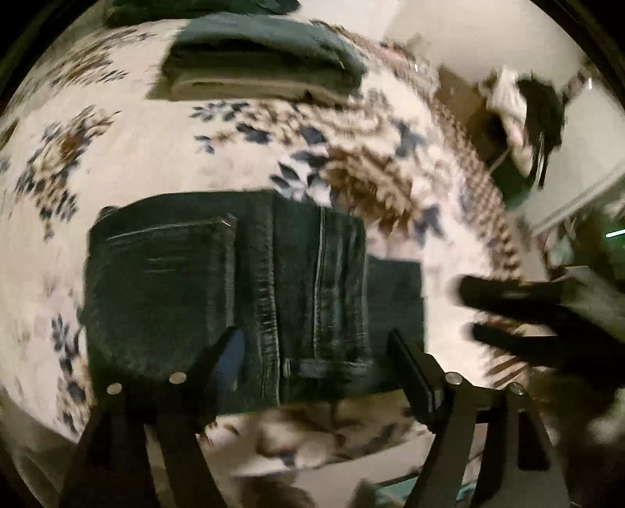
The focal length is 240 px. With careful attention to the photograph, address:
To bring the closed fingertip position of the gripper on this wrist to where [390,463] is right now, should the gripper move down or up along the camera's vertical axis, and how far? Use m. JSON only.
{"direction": "down", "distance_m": 0.173}

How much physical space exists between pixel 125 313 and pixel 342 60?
1.306 feet

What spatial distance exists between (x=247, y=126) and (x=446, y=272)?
31.4 cm

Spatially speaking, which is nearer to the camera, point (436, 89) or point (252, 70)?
point (252, 70)

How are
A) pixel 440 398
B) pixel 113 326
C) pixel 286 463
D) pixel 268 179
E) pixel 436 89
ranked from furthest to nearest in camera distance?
pixel 436 89, pixel 268 179, pixel 286 463, pixel 113 326, pixel 440 398

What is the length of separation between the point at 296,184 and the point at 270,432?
242 millimetres

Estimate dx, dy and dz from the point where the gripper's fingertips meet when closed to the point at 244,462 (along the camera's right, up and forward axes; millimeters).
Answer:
(-57, -130, 12)

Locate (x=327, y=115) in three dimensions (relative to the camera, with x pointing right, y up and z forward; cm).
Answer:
(2.2, 23.2, 32.0)

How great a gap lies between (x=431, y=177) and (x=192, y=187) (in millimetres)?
350

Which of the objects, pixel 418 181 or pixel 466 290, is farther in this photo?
pixel 418 181

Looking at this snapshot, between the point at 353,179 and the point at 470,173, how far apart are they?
0.343m

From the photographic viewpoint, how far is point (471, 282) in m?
0.148

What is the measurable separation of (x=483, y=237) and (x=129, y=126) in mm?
572

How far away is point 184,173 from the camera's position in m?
0.212

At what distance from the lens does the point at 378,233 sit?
258 millimetres

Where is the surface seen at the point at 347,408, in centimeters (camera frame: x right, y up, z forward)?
(3.0, -12.9, 18.6)

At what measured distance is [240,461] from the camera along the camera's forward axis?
142 mm

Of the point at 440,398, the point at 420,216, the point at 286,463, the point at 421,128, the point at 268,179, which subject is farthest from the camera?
the point at 421,128

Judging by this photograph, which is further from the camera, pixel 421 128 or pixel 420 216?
pixel 421 128

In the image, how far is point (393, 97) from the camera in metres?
0.435

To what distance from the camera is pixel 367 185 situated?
0.921 feet

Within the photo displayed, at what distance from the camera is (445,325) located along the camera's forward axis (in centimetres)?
24.2

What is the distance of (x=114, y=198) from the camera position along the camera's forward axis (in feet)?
0.578

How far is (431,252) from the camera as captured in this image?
0.912 ft

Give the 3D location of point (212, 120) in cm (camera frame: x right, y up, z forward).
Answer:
(-13.0, 18.5, 24.6)

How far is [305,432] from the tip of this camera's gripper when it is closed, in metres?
0.114

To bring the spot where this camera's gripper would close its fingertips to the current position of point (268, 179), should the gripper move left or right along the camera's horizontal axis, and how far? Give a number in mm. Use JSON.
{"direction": "left", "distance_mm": 48}
